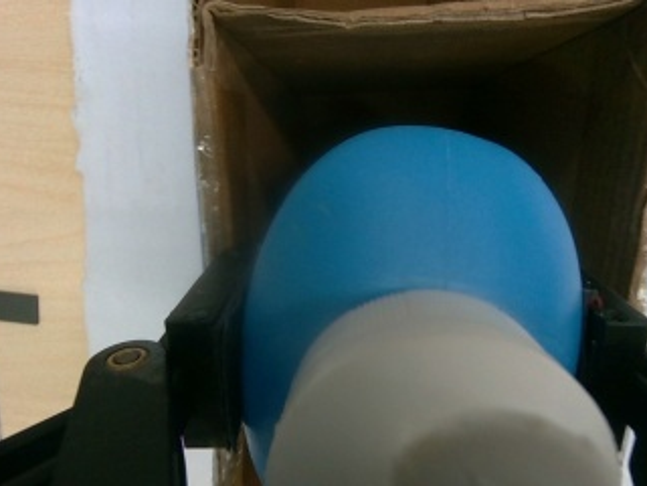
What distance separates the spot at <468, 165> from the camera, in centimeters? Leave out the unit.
7.5
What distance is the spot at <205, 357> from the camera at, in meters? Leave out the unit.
0.071
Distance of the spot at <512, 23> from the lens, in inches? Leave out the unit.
3.7
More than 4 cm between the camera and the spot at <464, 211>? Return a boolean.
true
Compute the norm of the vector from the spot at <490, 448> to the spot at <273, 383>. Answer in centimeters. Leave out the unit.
4.0
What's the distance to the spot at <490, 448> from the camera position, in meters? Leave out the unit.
0.046
